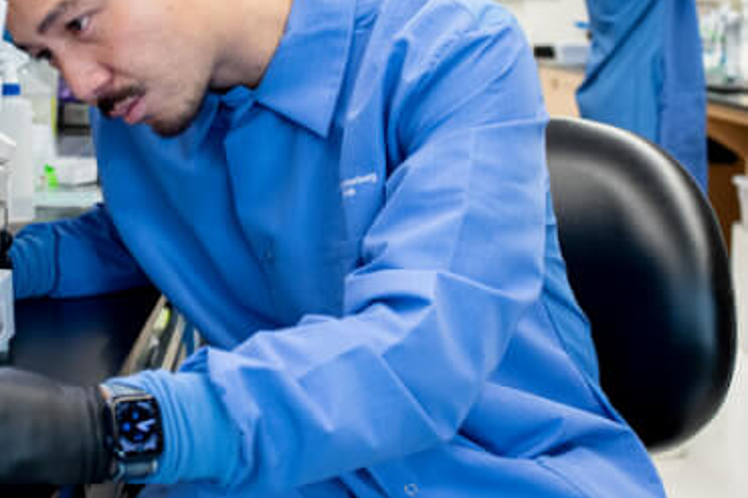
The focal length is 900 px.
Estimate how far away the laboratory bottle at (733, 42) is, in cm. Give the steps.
Endpoints: (735, 10), (733, 81)
Physical size ~ 26.6 cm
Size in pixels = sqrt((735 - 733)**2 + (81 - 10)**2) = 71 px
Depth = focal length * physical size / size in pixels = 900 * 26.6 / 71 = 337.2 cm
